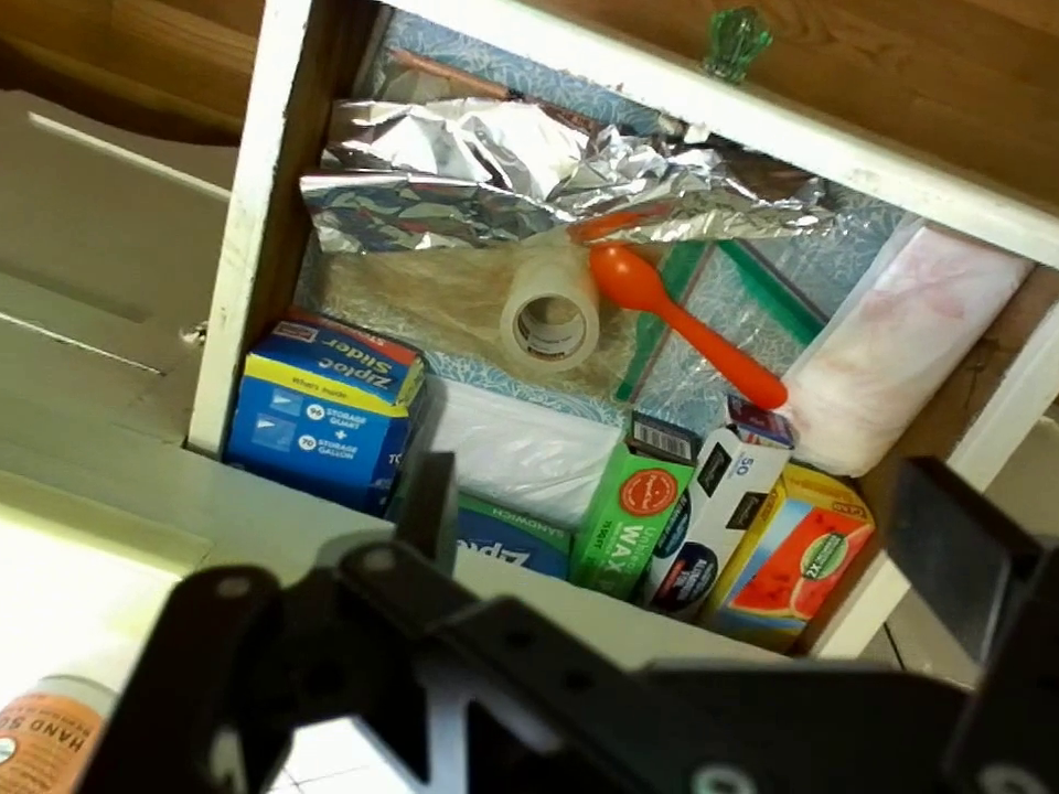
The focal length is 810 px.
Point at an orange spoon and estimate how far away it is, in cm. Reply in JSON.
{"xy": [626, 277], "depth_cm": 47.4}
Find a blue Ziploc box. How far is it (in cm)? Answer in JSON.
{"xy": [331, 400], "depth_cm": 48.4}
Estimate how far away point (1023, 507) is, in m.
0.793
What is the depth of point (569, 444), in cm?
53.4
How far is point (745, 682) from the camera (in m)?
0.094
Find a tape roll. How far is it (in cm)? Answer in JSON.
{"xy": [552, 301], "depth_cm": 49.1}
